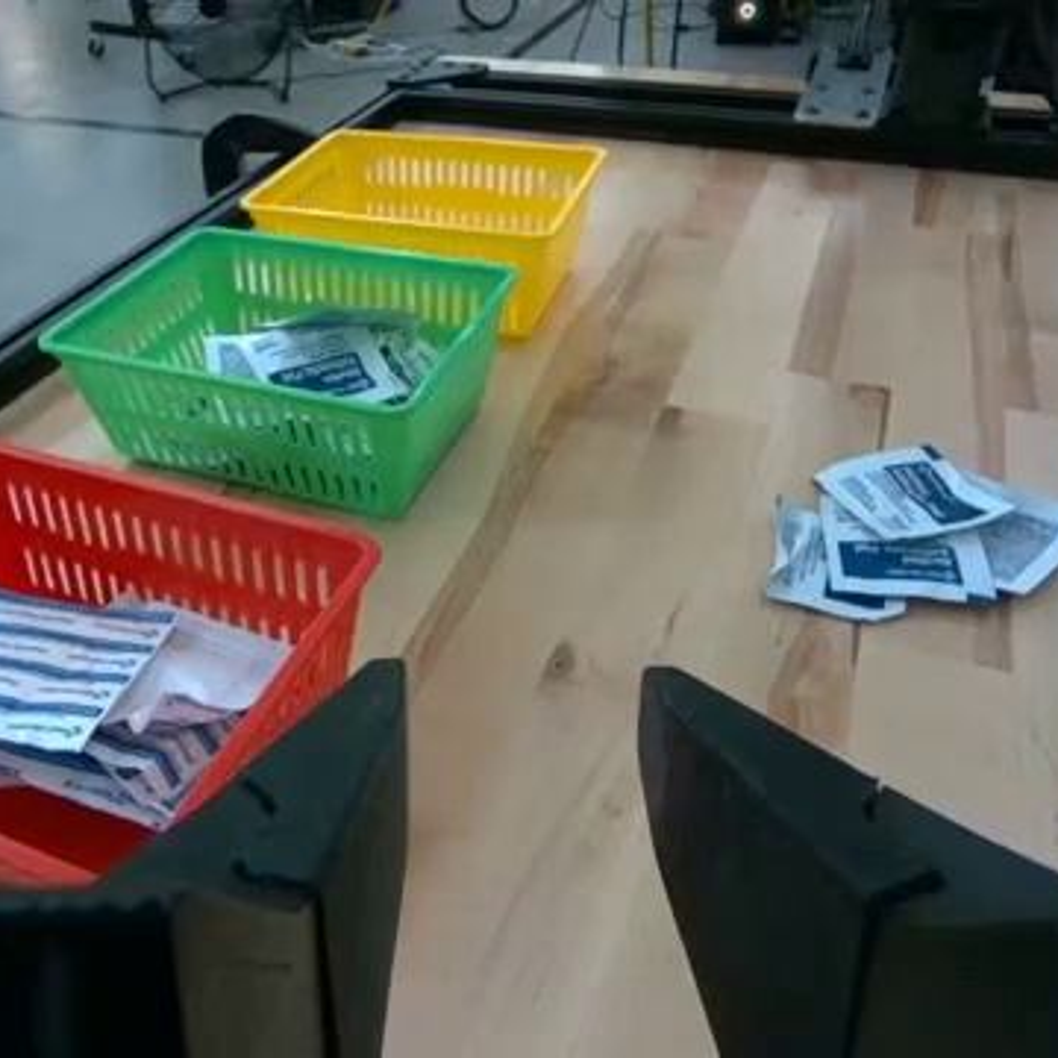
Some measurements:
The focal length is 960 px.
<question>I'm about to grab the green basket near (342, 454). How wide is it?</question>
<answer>Something like 16.2 cm.</answer>
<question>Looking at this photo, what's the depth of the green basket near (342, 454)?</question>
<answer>Maybe 32.8 cm.</answer>
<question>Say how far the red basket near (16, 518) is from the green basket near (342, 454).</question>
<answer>Close to 10.7 cm.</answer>
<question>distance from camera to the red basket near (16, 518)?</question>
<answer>It's 30.2 cm away.</answer>
